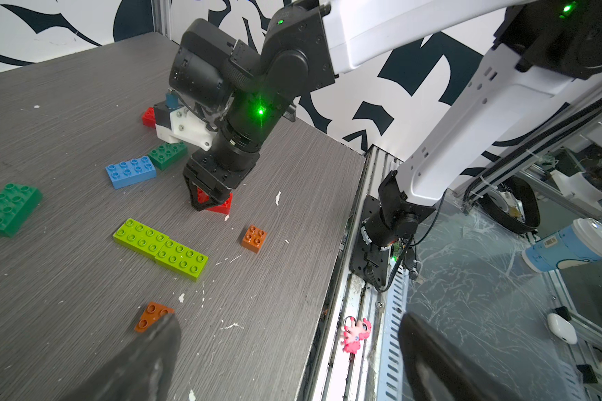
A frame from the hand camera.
### If the orange-brown brick near (255, 236) is handed over to where the blue brick near (127, 173) sits, which way does it travel in the image, right or left?
left

### If a vertical crop line were drawn between the orange-brown brick near (255, 236) and the lime brick near (136, 236), which side, left or right, should you keep to retain the lime brick near (136, 236)?
left

### To drag a selection box from the center of the blue brick near (127, 173) to the center of the orange-brown brick near (255, 236) in top-origin pixel coordinates, would the y displacement be negative or positive?
positive

